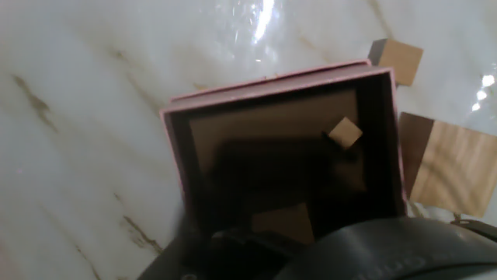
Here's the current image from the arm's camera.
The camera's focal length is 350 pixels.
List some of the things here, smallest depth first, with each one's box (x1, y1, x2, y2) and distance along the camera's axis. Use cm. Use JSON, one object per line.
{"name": "wooden cube", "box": [399, 113, 497, 217], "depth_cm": 25.0}
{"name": "wooden cube", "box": [369, 39, 423, 86], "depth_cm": 26.5}
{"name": "wooden cube", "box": [328, 117, 363, 149], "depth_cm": 27.3}
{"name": "pink box", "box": [160, 60, 406, 238], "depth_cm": 30.0}

